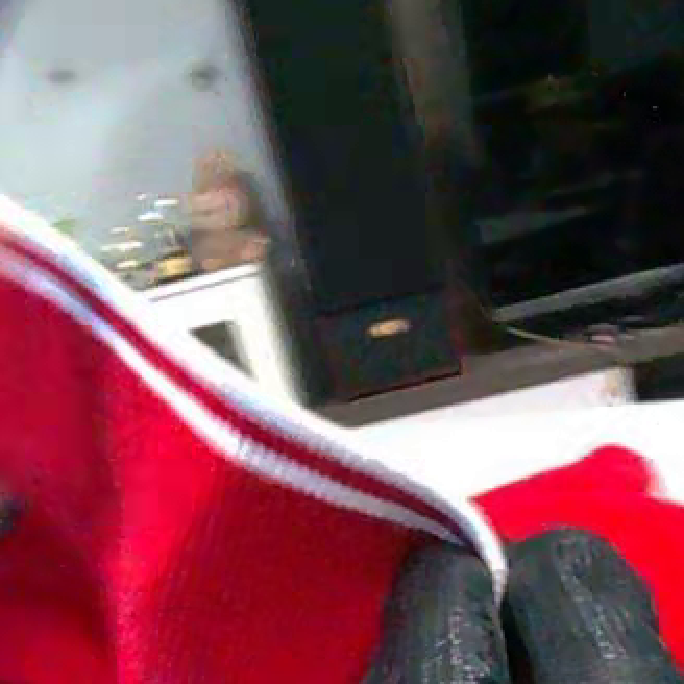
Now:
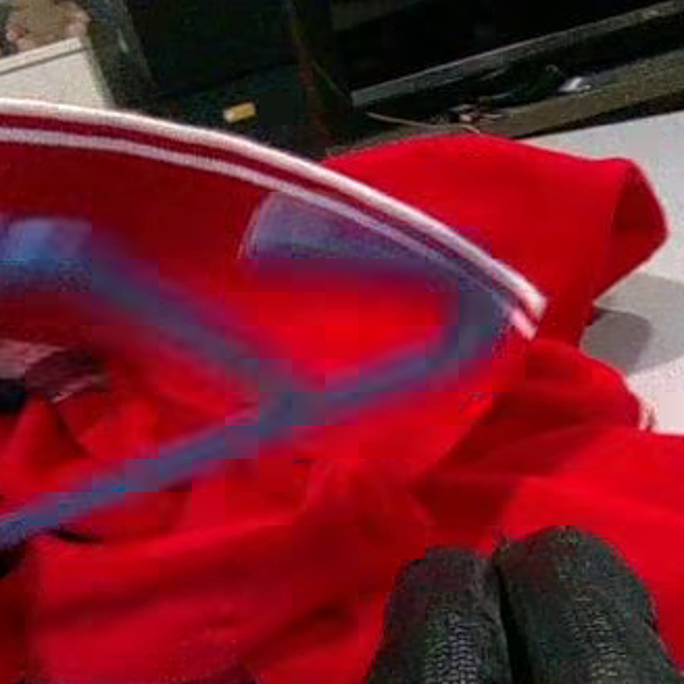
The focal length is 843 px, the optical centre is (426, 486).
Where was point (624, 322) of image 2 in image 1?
out of view
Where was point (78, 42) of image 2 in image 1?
[255, 266]
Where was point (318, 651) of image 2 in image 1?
out of view
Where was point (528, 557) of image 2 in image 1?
on the gripper
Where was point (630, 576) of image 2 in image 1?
on the gripper
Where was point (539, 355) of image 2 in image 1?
out of view
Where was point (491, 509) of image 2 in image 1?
out of view
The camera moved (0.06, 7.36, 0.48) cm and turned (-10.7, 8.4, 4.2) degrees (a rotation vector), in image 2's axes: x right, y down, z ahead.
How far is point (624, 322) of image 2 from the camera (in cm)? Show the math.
Match in image 1: out of view, so can't triangulate
Depth by eye: about 35.3 cm
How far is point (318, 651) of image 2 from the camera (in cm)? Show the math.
Match in image 1: out of view, so can't triangulate
Depth by eye: about 19.2 cm
